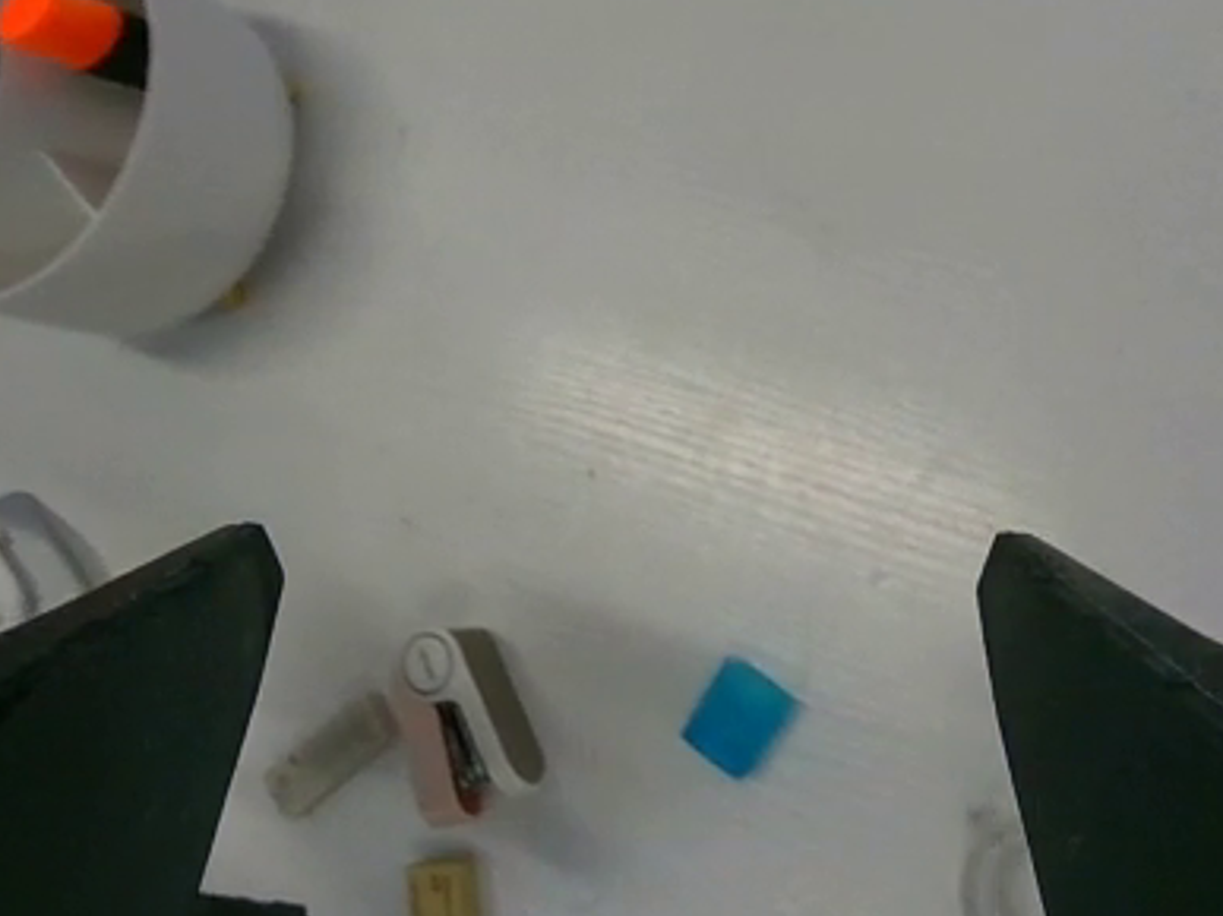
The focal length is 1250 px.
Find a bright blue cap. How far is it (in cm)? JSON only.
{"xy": [744, 712], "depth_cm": 39.2}
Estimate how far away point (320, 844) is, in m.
0.456
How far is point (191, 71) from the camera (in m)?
0.432
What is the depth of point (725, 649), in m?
0.408
